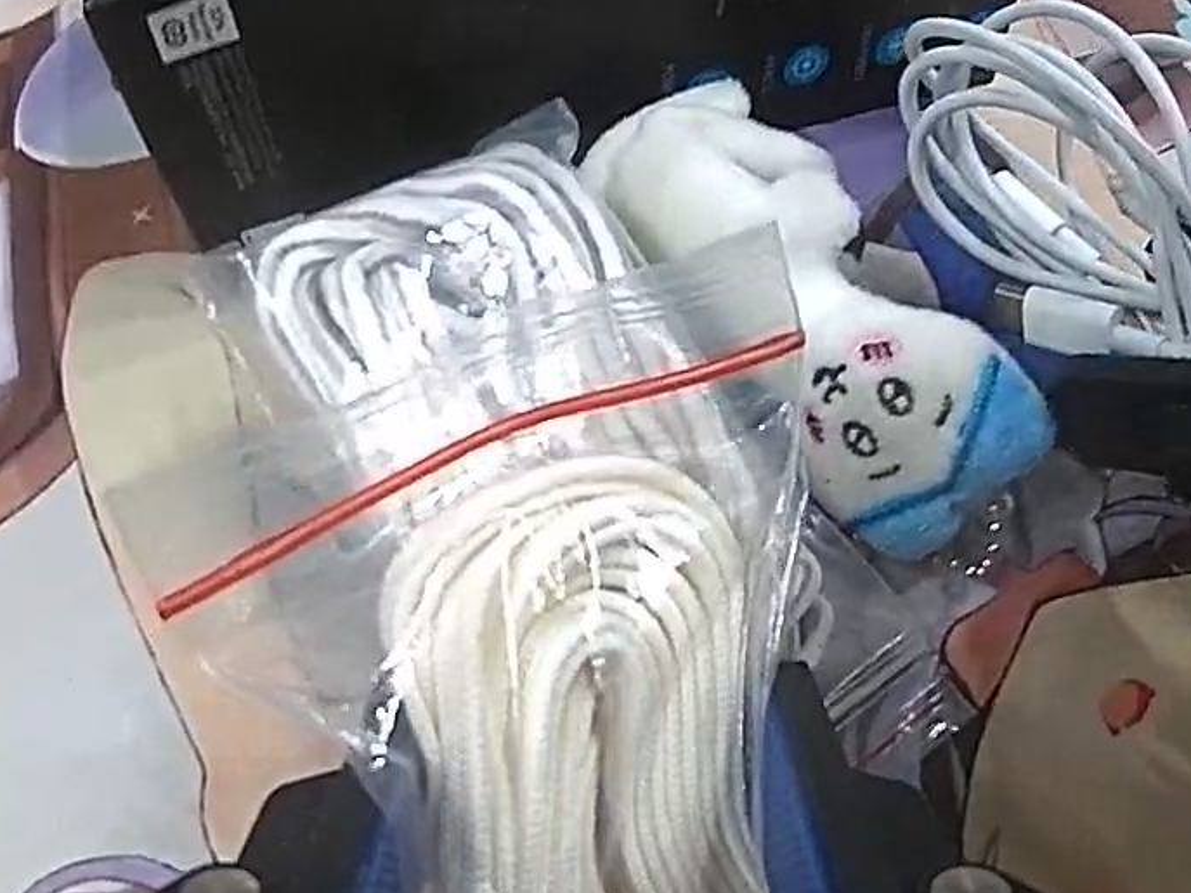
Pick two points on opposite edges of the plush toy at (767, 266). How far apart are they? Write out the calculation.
Physical size ~ 8.4 cm
Opposite edges: (631, 116), (979, 501)
Size in the image = sqrt((979 - 631)**2 + (501 - 116)**2) = 519 px
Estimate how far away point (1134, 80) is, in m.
0.225
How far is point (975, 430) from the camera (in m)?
0.150
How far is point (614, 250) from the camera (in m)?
0.158
